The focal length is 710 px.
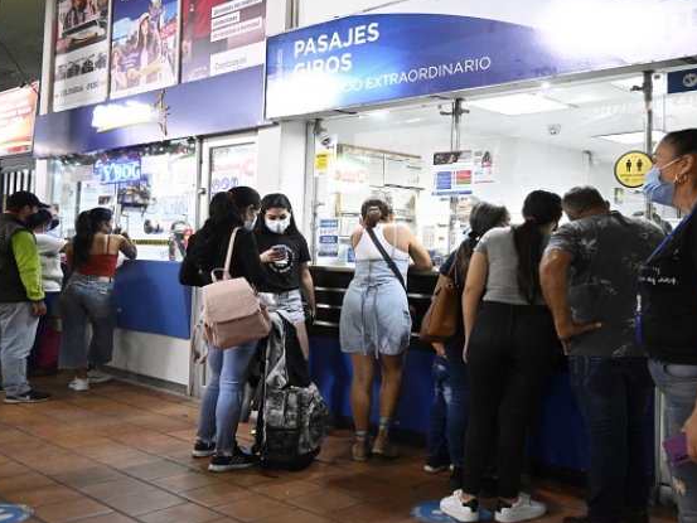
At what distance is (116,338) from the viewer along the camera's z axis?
660 centimetres

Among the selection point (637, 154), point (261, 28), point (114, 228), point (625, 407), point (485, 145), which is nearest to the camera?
point (625, 407)

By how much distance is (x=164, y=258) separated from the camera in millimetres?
6440

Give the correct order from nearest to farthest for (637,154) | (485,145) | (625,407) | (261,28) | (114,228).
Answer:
1. (625,407)
2. (637,154)
3. (485,145)
4. (261,28)
5. (114,228)

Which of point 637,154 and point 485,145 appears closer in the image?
point 637,154

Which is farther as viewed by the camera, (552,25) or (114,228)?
(114,228)

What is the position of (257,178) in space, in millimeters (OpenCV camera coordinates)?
(-667, -615, 5331)

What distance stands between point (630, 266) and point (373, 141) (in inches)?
111

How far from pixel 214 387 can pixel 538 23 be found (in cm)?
265

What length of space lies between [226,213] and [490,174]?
1.60 m

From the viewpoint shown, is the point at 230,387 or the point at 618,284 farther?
the point at 230,387

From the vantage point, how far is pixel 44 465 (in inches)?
159

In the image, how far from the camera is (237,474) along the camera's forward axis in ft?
12.7

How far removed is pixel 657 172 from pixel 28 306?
16.4ft

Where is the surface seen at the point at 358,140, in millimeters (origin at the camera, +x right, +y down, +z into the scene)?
(77, -904, 5335)

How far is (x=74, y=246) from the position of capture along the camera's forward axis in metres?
6.12

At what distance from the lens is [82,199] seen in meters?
7.65

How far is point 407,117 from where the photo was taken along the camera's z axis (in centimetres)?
496

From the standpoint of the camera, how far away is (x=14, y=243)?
17.8ft

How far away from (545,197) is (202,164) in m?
3.47

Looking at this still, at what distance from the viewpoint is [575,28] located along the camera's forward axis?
140 inches

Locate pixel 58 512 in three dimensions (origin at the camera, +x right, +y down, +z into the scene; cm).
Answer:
(-130, 113, 331)

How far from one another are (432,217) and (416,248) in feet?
2.81
